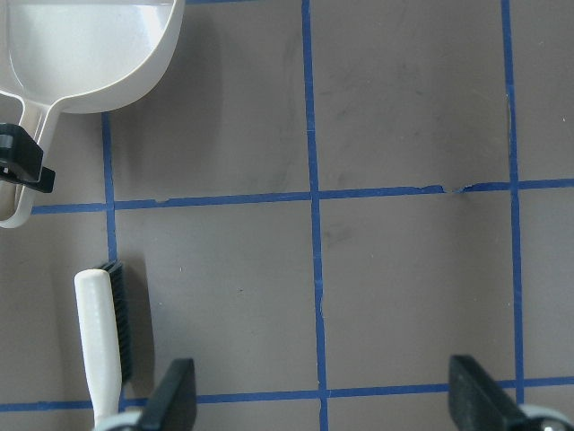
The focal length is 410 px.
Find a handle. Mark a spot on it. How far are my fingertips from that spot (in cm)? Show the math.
Where the fingertips would meet: pixel (320, 368), depth ≈ 16.0 cm
Handle: pixel (99, 331), depth ≈ 44.2 cm
Forward = object depth - fingertip depth = 44.2 - 16.0 = 28.2 cm
Right of the fingertips ≈ -21.7 cm
Down from the fingertips ≈ 6.7 cm
Total distance = √(forward² + right² + down²) = √(28.2² + (-21.7)² + 6.7²) = 36.2 cm
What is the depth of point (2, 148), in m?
0.293
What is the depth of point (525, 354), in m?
0.497
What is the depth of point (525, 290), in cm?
49.5
